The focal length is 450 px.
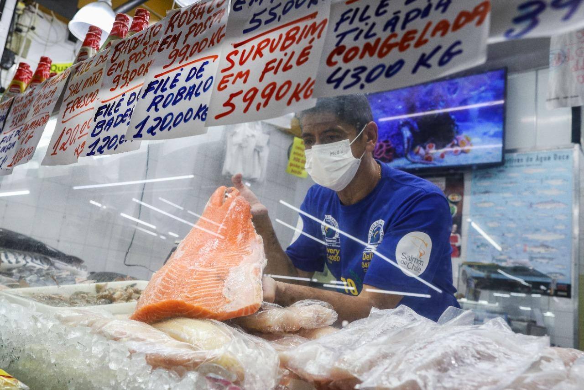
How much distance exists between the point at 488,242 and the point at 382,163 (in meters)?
3.08

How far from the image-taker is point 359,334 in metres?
1.08

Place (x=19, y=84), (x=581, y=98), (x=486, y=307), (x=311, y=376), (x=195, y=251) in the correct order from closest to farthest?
(x=311, y=376)
(x=581, y=98)
(x=195, y=251)
(x=19, y=84)
(x=486, y=307)

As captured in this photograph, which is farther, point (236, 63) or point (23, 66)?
point (23, 66)

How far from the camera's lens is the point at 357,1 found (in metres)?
1.06

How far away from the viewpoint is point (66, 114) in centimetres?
211

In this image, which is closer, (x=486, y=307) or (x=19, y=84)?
(x=19, y=84)

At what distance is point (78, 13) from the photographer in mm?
3582

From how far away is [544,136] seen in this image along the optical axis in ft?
8.78

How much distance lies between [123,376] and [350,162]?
819 millimetres

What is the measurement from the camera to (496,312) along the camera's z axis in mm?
3549

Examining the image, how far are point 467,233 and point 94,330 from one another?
11.5ft

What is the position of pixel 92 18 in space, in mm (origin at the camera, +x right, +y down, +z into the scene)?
(-1590, -1402, 3578)

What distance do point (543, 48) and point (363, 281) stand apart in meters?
0.85

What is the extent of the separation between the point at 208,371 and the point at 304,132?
736 millimetres

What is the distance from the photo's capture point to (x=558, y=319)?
2.97 metres

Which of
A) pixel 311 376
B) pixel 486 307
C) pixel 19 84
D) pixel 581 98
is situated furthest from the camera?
pixel 486 307

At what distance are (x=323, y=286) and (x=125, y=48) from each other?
4.31ft

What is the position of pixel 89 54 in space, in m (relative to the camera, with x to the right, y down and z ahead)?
(-1.10, -0.76, 2.44)

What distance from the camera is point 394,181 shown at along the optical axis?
1388mm

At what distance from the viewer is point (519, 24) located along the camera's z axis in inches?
31.1

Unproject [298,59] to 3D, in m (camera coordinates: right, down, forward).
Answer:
(0.02, -0.34, 1.13)

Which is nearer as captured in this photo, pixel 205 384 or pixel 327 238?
pixel 205 384
